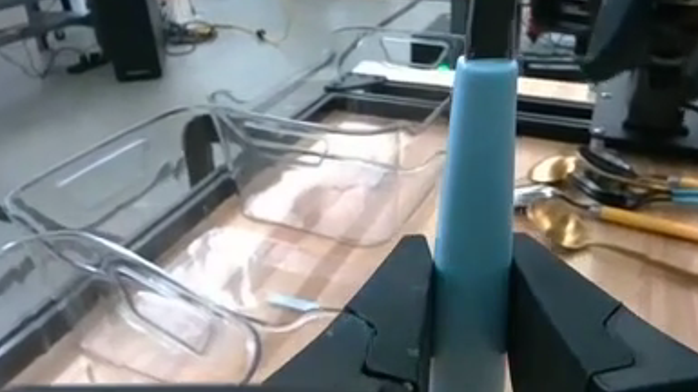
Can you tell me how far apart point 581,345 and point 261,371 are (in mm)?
329

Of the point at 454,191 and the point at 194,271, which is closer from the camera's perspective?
the point at 454,191

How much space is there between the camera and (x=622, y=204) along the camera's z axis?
0.493m

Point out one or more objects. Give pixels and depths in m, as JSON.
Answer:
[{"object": "blue-handled utensil", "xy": [472, 249], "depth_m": 0.089}]

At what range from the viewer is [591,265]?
16.98 inches

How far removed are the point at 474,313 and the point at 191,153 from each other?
511 millimetres

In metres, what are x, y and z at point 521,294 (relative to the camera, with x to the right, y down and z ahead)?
(0.025, 0.014, 0.084)

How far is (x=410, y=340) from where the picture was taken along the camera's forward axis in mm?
68

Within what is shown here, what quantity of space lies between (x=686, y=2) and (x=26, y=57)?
4196mm

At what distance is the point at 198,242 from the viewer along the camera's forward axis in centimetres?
49.5

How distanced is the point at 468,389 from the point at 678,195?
0.483 m

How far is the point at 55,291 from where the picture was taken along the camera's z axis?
0.409 metres

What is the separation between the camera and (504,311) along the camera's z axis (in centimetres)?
9.0

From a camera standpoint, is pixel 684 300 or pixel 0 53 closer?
pixel 684 300

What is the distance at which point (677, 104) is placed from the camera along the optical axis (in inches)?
21.57

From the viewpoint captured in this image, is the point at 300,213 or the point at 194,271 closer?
the point at 194,271

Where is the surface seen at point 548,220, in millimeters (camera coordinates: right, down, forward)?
(161, 20, 462)

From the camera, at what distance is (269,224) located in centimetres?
51.1
